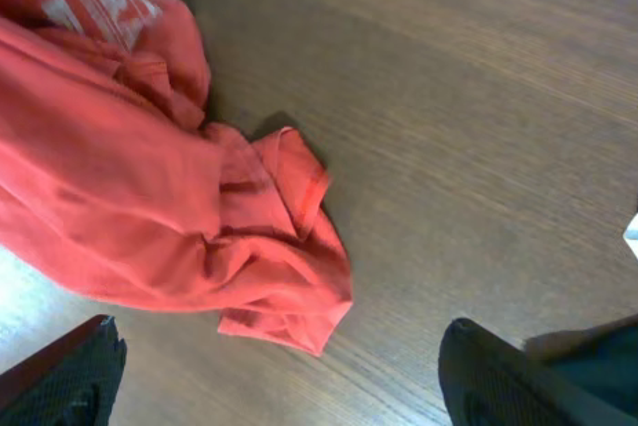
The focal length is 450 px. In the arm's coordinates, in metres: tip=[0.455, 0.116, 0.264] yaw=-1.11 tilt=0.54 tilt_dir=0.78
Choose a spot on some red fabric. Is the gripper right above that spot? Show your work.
Red fabric: pixel (28, 83)
Spot straight below the gripper: (344, 247)
Error right in the image: about -0.157 m
Error up in the image: about 0.096 m
Image right, in the arm's axes = (cos(yaw), sin(yaw)) = (cos(-1.11), sin(-1.11)) = (0.445, -0.896)
Image up, in the arm's axes = (-sin(yaw), cos(yaw)) = (0.896, 0.445)
Move = error right * image right + error up * image up = -0.157 * (0.445, -0.896) + 0.096 * (0.896, 0.445) = (0.016, 0.183) m
Goal = tip + move = (0.455, 0.116) + (0.016, 0.183) = (0.471, 0.299) m
Distance to move = sqrt(0.016^2 + 0.183^2) = 0.184 m
Lined up (within 0.02 m)? 0.184 >= 0.02, so no
